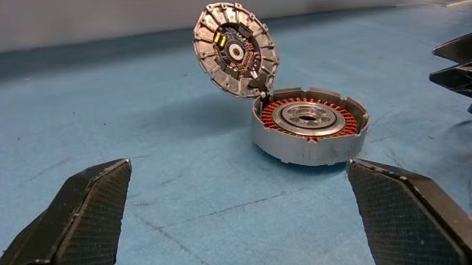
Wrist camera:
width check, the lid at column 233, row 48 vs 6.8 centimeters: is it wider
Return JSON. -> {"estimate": true}
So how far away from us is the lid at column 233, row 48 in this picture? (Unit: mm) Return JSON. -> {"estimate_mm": 299}
